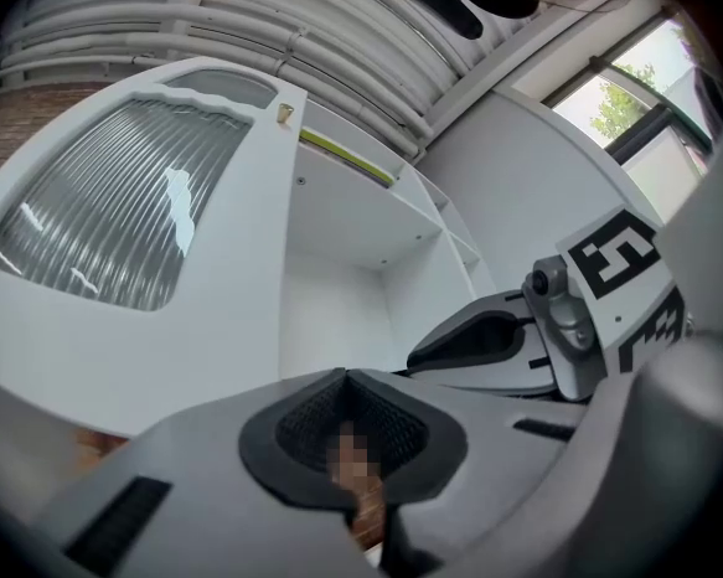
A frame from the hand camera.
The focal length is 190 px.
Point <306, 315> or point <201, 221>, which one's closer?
Point <201, 221>.
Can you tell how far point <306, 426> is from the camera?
7.1 cm.
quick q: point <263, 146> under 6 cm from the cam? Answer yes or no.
No.
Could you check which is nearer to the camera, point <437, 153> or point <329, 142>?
Point <329, 142>.
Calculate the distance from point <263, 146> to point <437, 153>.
163.2 cm.
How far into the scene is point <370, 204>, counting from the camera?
35.3 cm.
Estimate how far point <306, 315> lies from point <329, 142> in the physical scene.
33.5 cm.
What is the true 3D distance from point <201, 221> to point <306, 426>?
12.9 cm.
